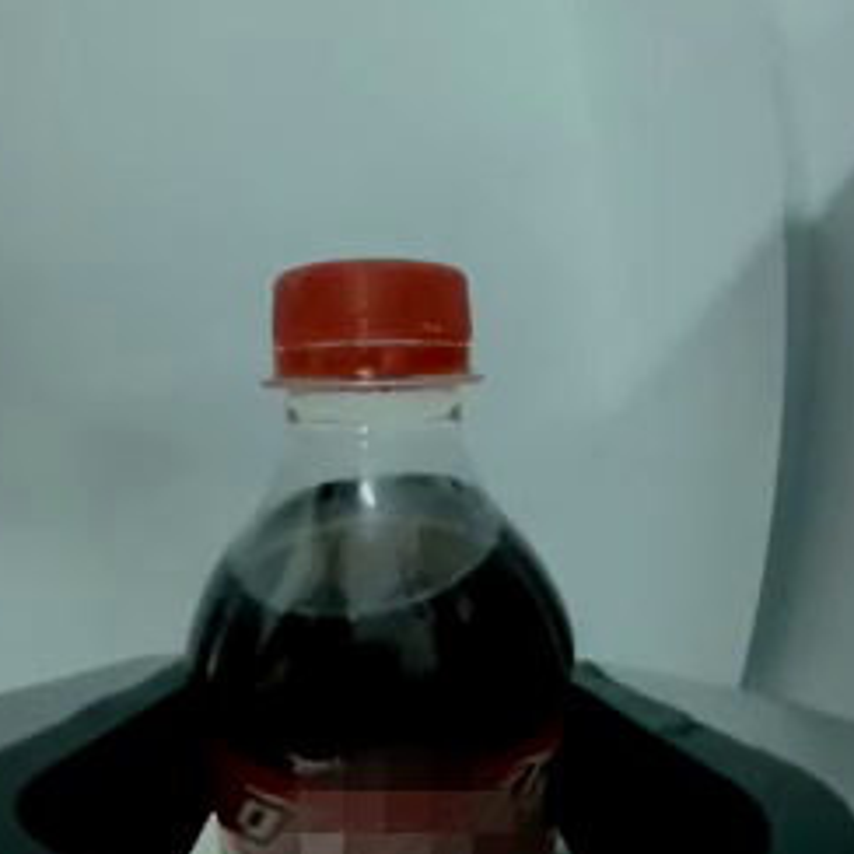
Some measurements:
Query: Length of the red cap (longest side)? I need it in m. Number only.
Result: 0.027
Query: Could you tell me whether the red cap would fit into a gap 0.03 m wide?
Result: yes
Query: What distance separates the red cap from the camera? I need it in m. Number only.
Result: 0.066
Query: Tell me how far into the scene the cola bottle sits, measured from the camera. I need it in m. Number only.
Result: 0.059
